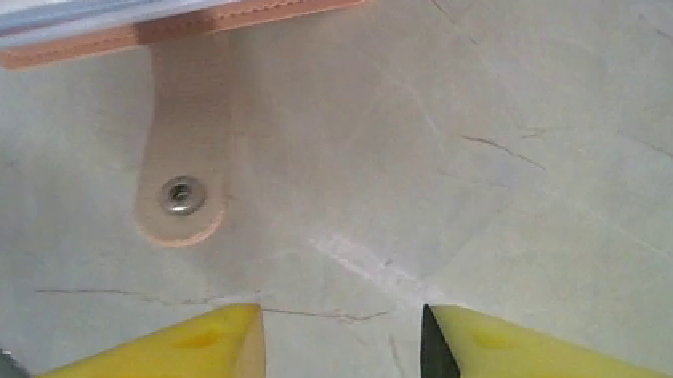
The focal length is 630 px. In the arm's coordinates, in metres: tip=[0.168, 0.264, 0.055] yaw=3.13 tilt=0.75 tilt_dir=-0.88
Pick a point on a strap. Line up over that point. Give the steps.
Strap: pixel (204, 66)
Spot straight below the gripper: (464, 278)
Gap right in the image ≈ -0.075 m
Gap up in the image ≈ 0.052 m
Image right, in the arm's axes = (cos(yaw), sin(yaw)) = (cos(3.13), sin(3.13)) = (-1.000, 0.012)
Image up, in the arm's axes = (-sin(yaw), cos(yaw)) = (-0.012, -1.000)
Move = gap right × image right + gap up × image up = -0.075 × (-1.000, 0.012) + 0.052 × (-0.012, -1.000) = (0.074, -0.053) m
Target = tip + move = (0.168, 0.264) + (0.074, -0.053) = (0.242, 0.211) m
Length of the move = √(0.074² + (-0.053)²) = 0.091 m
Lined up already (within 0.02 m)? 0.091 ≥ 0.02, so no
